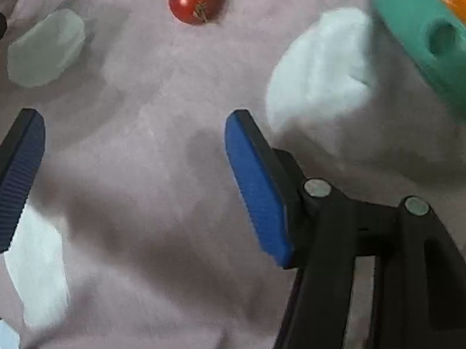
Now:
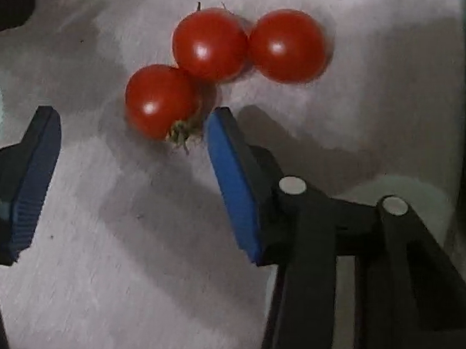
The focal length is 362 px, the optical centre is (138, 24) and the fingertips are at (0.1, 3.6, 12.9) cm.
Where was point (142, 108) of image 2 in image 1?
[179, 1]
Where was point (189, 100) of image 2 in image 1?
out of view
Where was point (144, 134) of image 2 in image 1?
[180, 18]
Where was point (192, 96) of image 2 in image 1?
out of view
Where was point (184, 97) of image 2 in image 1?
out of view
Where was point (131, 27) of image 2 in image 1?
out of view
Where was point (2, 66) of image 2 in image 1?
[84, 6]
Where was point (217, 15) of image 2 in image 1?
out of view
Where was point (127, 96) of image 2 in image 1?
[169, 0]
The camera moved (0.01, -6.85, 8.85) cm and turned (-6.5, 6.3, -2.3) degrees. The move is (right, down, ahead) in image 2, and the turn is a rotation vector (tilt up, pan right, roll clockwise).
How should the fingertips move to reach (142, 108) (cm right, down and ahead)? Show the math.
Match in image 1: (179, 1)
Lens distortion: small
With the camera's turn undone = (179, 1) rotated by (6.5, -6.3, 2.3) degrees = (141, -40)
Parallax in y = -40 - 108 = -148 px
Pixels from centre = -40 - 24 = -64 px
Depth = (focal length * move down - pixels from centre * move ahead) / parallax = (362 * (-6.85) - (-64) * 8.85) / (-148) = (-2479.7 - (-566.4)) / (-148) = -1913.3 / (-148) = 12.9 cm
Right of the camera = (x - centre x) * depth / focal length = (142 - 138) * 12.9 / 362 = 0.1 cm
Down from the camera = (y - centre y) * depth / focal length = (108 - 24) * 12.9 / 362 = 3.0 cm
Offset = (right, down, depth) - fingertips = (0.1, 3.0, 12.9) - (0.1, 3.6, 12.9) = (0.0, -0.6, 0.0) cm
If I closed now, would that point be between the fingertips? yes
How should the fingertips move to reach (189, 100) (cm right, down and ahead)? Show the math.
Match in image 1: out of view, so can't triangulate
Estimated depth: about 12.5 cm
Right of the camera = (x - centre x) * depth / focal length = (189 - 138) * 12.5 / 362 = 1.8 cm
Down from the camera = (y - centre y) * depth / focal length = (100 - 24) * 12.5 / 362 = 2.6 cm
Offset = (right, down, depth) - fingertips = (1.8, 2.6, 12.5) - (0.1, 3.6, 12.9) = (1.7, -1.0, -0.4) cm
If I closed now, would that point be between the fingertips? maybe
